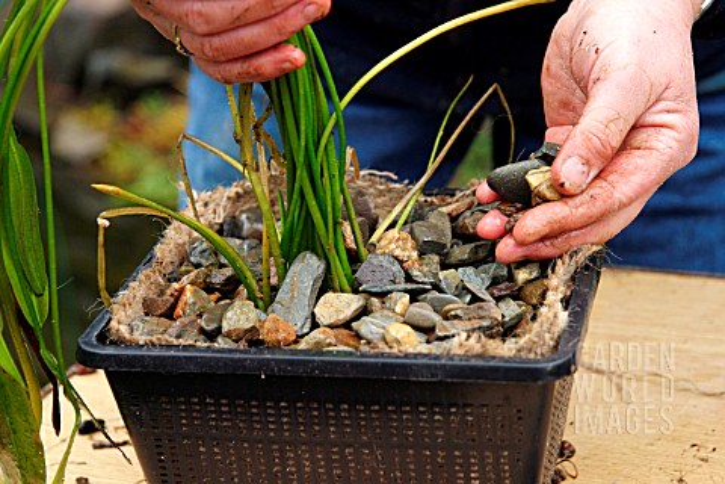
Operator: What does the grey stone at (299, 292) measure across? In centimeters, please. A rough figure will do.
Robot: 2 centimeters or so.
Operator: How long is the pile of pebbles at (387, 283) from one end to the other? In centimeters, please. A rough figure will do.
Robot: About 24 centimeters, I think.
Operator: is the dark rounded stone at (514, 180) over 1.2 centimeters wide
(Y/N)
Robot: Y.
